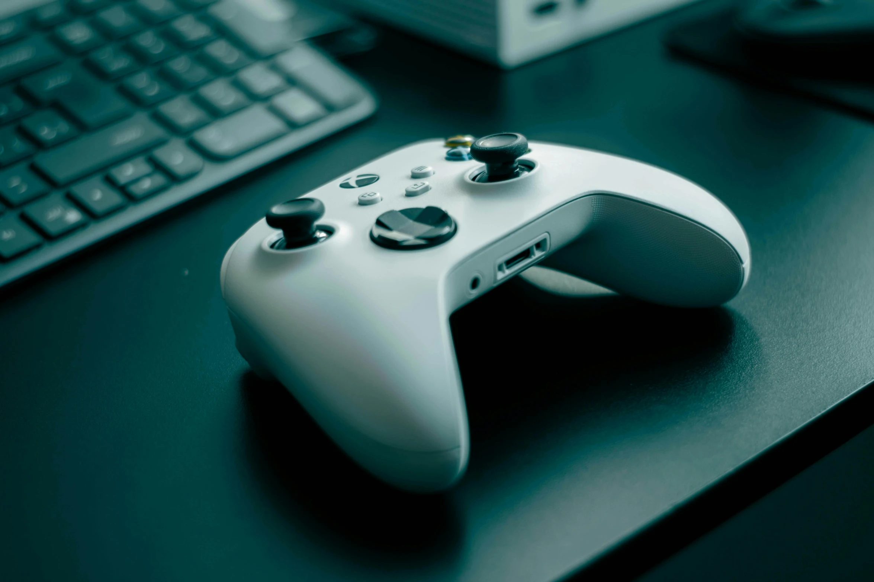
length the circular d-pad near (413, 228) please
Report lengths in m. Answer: approximately 0.024 m
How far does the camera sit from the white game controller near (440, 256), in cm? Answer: approximately 32.5 cm
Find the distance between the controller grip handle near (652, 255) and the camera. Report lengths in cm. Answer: approximately 36.1 cm
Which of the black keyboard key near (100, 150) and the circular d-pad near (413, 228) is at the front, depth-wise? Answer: the circular d-pad
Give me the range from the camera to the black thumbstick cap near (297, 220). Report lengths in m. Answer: approximately 0.336 m
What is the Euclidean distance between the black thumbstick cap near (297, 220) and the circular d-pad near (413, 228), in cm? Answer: approximately 3.4 cm
